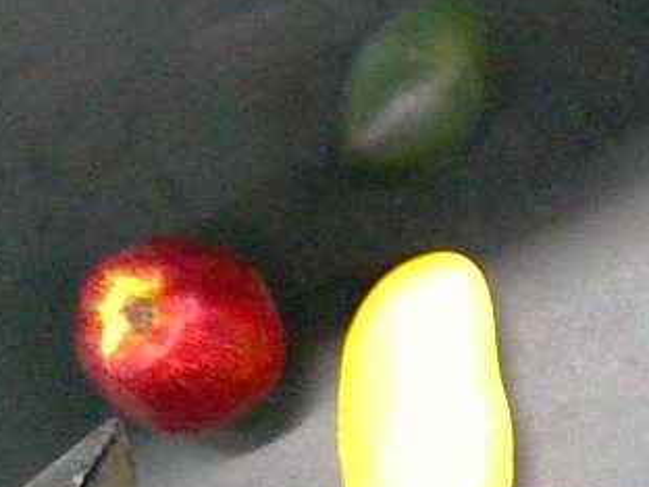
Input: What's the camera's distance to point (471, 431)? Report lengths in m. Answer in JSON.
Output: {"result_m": 0.275}
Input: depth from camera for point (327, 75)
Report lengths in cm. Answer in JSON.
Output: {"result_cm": 39.0}
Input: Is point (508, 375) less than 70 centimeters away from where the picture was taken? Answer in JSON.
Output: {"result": true}
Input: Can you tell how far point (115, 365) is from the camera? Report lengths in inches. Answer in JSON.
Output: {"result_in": 11.4}
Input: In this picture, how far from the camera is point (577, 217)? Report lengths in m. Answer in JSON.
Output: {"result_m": 0.334}
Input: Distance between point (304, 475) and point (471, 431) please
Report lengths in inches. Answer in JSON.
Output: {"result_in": 3.2}
